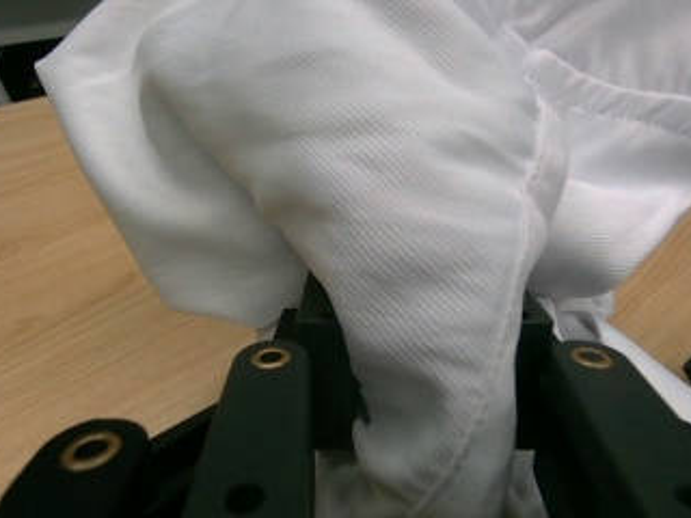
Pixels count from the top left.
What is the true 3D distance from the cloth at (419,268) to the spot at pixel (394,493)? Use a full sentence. As the crow flies, the cloth at (419,268) to the spot at pixel (394,493) is 3.7 cm.
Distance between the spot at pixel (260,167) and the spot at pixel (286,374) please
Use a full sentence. The segment joining the spot at pixel (260,167) and the spot at pixel (286,374) has a length of 3.4 cm.
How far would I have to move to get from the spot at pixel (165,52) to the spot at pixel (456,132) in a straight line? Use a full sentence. The spot at pixel (165,52) and the spot at pixel (456,132) sit about 5.2 cm from each other.
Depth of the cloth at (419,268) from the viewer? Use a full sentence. In camera coordinates, the cloth at (419,268) has a depth of 6.9 cm.
